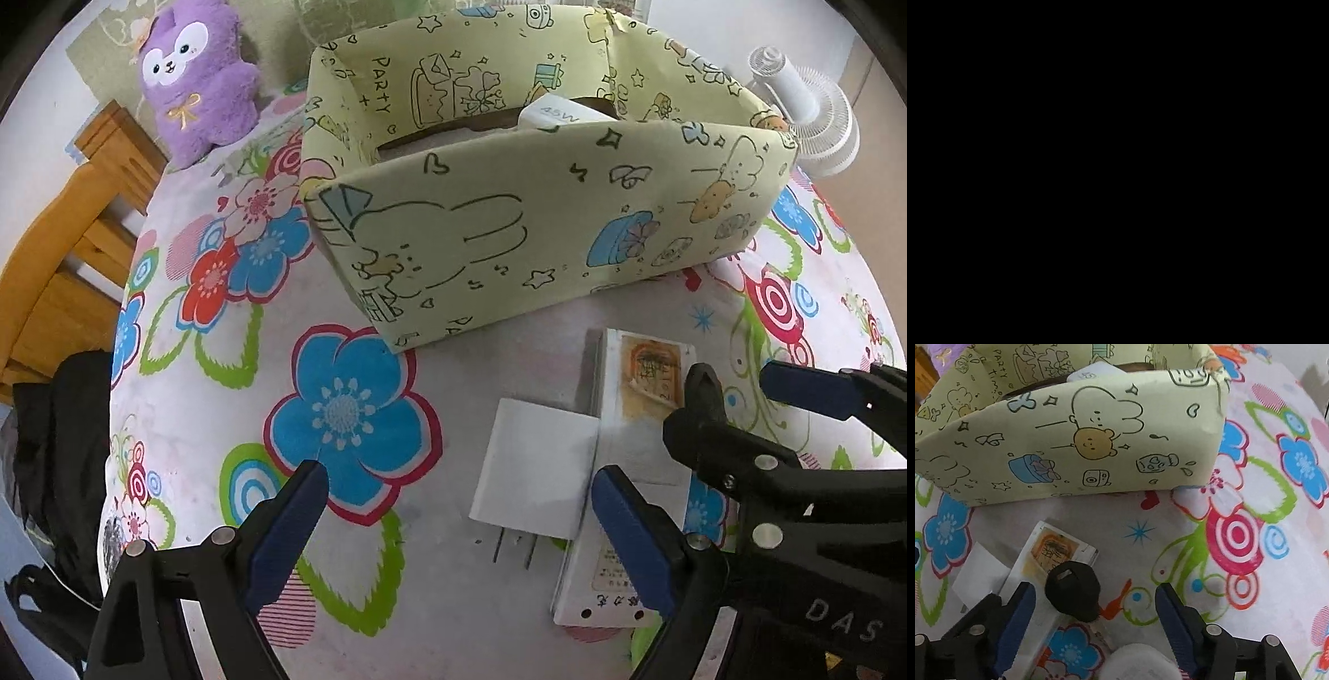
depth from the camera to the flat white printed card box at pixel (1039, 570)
0.126 m
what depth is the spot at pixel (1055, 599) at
0.111 m
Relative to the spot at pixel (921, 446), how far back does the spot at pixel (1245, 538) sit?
0.066 m
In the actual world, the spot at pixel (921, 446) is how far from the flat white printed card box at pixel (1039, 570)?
0.108 m
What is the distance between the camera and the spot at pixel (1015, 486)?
0.133 m
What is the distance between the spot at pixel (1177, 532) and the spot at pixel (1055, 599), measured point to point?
0.093 m
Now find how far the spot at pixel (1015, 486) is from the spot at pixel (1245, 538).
0.170 m
